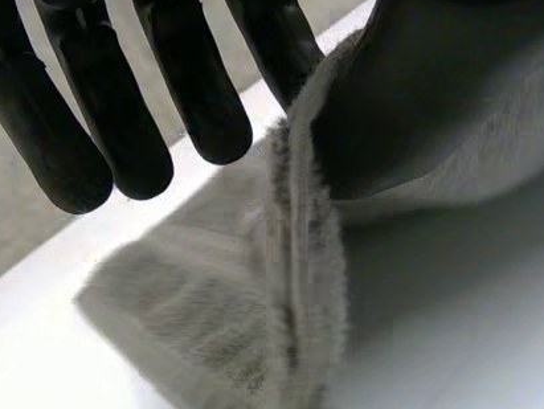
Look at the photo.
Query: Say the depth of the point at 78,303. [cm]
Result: Around 42.0 cm.
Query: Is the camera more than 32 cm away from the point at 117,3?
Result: yes
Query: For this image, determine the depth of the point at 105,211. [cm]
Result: About 60.3 cm from the camera.
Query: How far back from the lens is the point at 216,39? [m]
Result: It's about 0.722 m away.
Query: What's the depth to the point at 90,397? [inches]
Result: The depth is 12.2 in.
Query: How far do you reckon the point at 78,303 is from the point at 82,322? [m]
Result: I get 0.029 m.
